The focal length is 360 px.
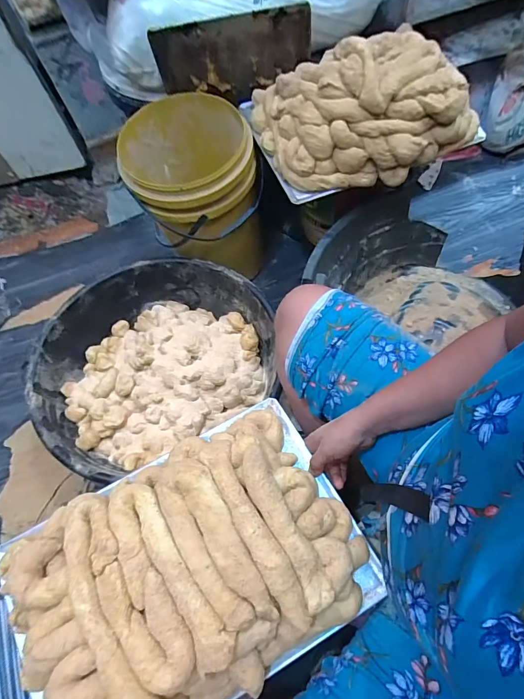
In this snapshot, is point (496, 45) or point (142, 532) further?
point (496, 45)

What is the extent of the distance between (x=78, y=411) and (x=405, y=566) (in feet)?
2.570

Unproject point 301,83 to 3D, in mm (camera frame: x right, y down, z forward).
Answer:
(92, -488, 824)

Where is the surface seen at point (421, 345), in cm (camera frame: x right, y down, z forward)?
(23.9, 0.7, 51.7)

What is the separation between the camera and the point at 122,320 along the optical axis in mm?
1031

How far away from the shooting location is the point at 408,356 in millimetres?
504

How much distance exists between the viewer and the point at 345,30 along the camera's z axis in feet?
3.242

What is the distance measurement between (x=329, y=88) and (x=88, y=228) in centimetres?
86.6

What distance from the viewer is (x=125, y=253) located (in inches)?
49.33

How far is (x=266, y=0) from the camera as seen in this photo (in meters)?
0.910

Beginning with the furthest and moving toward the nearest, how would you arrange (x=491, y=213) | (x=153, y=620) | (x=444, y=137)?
1. (x=491, y=213)
2. (x=444, y=137)
3. (x=153, y=620)

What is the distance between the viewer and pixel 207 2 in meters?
0.903

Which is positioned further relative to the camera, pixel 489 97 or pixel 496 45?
pixel 489 97

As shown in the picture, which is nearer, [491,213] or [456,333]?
[456,333]

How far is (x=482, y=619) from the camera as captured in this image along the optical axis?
0.624 feet

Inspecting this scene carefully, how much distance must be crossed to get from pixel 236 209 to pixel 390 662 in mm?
901

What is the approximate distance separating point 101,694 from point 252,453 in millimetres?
306

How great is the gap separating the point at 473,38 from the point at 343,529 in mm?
1222

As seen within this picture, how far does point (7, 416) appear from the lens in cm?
98.4

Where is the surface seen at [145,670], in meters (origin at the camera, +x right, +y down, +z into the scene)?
(-0.117, 0.330, 0.324)

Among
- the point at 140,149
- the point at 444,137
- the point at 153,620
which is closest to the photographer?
the point at 153,620

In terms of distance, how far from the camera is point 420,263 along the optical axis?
1030mm

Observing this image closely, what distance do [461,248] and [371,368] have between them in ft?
2.529
